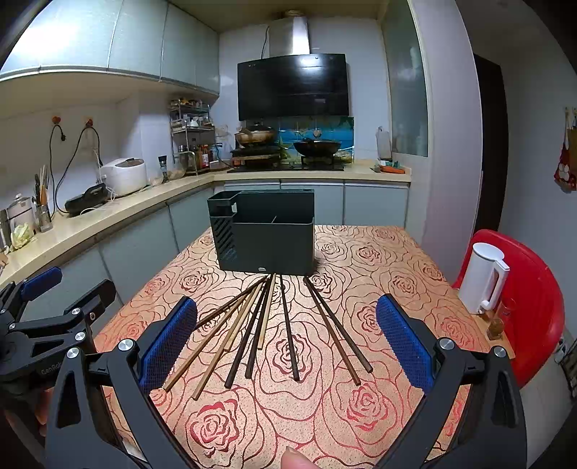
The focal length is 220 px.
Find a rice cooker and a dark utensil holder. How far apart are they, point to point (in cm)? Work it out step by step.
Rice cooker: at (125, 175), depth ≈ 92.8 cm
Dark utensil holder: at (263, 232), depth ≈ 42.3 cm
Offset in the image plane ≈ 88.2 cm
Depth offset = 92.8 - 42.3 = 50.5 cm
Distance = √(offset in the image plane² + depth offset²) = √(88.2² + 50.5²) = 101.6 cm
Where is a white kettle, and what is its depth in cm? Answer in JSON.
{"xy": [471, 290], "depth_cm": 54.4}
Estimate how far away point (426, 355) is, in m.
0.060
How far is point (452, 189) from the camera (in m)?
0.801
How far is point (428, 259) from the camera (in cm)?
46.7
